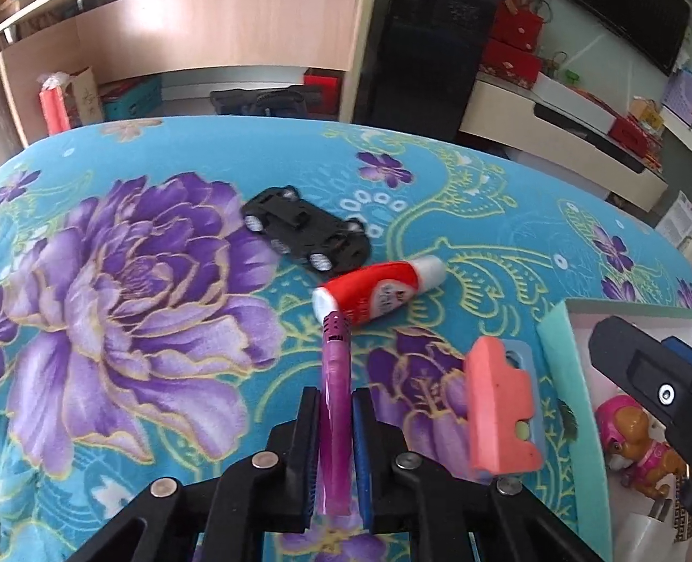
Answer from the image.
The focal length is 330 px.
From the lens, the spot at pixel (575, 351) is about 14 cm away.
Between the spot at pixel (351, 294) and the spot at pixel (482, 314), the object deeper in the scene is the spot at pixel (482, 314).
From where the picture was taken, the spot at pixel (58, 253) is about 16 cm away.
